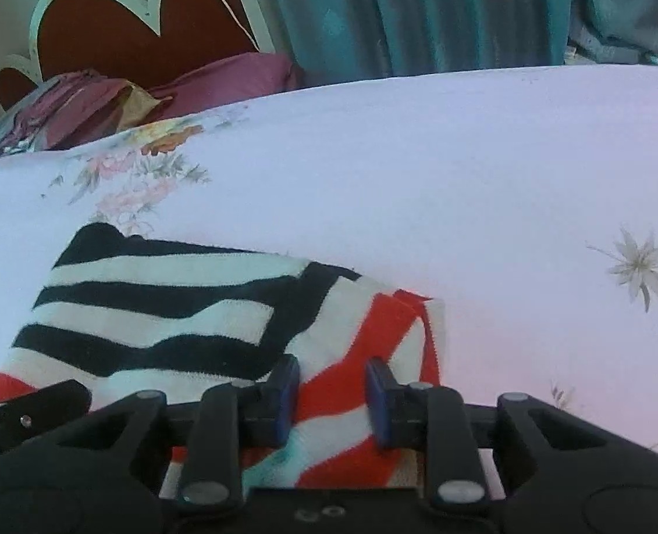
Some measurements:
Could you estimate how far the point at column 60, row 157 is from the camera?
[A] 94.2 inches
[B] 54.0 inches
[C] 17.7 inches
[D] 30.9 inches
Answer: [C]
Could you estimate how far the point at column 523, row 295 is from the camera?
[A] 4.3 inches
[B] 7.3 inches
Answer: [B]
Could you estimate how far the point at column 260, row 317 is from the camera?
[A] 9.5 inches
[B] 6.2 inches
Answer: [B]
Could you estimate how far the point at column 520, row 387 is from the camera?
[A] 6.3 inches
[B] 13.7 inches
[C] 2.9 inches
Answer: [A]
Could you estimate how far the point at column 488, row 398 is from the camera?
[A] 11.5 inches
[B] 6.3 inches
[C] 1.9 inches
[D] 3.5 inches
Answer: [B]
